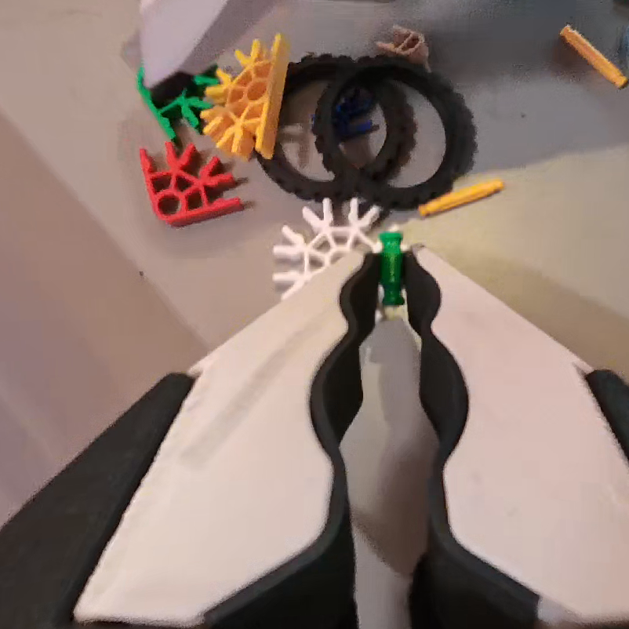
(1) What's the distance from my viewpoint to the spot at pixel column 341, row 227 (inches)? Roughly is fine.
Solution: Approximately 7 in.
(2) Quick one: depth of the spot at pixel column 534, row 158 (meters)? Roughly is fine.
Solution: Approximately 0.18 m.
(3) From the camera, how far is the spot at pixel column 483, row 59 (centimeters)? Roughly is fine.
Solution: Approximately 19 cm.
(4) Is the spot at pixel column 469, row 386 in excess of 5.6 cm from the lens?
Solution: Yes.
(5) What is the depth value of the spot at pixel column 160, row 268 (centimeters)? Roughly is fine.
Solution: Approximately 19 cm.
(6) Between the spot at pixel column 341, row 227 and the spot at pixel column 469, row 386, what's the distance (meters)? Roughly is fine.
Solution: Approximately 0.10 m.
